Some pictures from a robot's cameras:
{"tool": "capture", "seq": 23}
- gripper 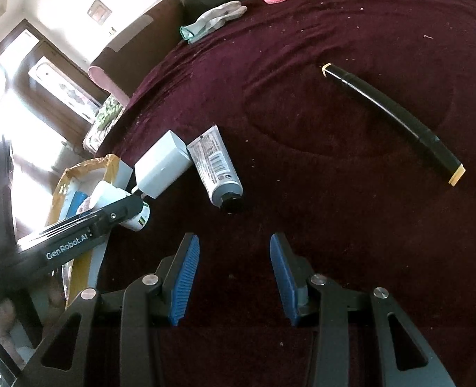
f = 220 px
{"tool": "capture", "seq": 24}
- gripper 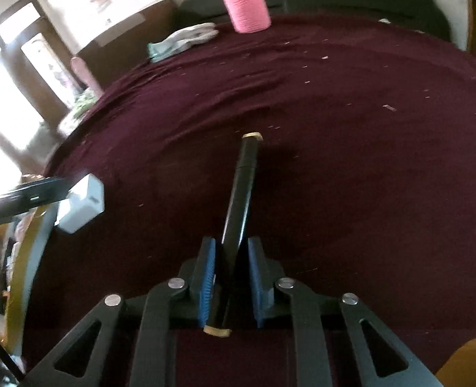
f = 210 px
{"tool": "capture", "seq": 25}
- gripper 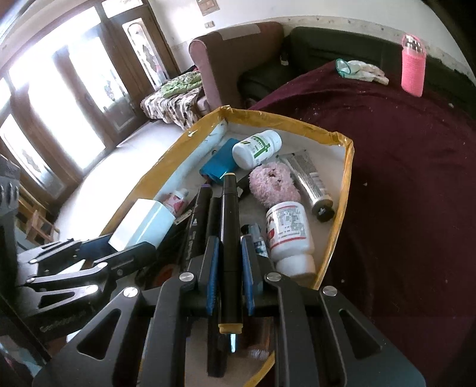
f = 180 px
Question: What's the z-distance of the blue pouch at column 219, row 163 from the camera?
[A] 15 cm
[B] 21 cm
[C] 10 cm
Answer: B

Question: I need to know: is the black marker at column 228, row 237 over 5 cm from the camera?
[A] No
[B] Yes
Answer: B

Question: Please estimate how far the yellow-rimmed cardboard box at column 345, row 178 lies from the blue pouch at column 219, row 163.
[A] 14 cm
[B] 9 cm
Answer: A

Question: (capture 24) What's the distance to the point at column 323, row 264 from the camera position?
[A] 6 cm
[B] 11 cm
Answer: B

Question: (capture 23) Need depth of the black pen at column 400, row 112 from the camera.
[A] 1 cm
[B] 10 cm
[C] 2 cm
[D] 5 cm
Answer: B

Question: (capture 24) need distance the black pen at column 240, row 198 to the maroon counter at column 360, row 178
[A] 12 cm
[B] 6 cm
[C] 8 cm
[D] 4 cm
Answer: C

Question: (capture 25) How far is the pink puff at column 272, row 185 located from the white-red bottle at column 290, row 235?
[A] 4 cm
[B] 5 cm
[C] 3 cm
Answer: B

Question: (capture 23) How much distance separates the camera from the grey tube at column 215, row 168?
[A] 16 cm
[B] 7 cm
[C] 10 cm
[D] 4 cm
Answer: A

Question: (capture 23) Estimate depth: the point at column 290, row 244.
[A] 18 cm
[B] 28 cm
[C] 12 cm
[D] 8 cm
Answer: C

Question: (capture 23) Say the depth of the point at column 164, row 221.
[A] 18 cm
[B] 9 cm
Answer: A

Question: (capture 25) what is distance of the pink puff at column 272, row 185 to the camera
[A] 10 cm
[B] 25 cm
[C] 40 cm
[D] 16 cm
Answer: D

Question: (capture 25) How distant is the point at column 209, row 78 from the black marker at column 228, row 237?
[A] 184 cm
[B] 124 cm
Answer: B

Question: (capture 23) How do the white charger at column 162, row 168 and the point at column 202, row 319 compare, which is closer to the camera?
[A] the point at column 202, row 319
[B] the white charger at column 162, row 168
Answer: A

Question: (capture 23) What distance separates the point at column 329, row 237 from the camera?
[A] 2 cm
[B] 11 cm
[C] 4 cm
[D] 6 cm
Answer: B

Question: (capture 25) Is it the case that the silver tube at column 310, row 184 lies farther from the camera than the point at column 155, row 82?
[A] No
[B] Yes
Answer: A

